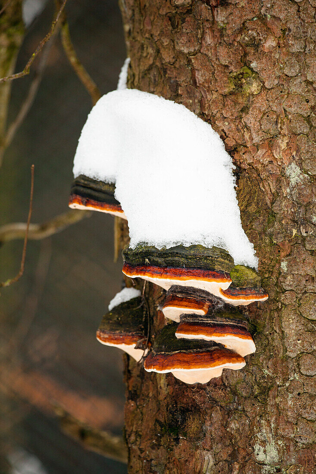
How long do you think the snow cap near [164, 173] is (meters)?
0.280 m
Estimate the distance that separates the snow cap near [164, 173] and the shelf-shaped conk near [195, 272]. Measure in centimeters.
13.5 cm
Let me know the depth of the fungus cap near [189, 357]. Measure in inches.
20.3 in
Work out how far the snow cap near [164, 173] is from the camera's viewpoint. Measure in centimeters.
54.4 cm
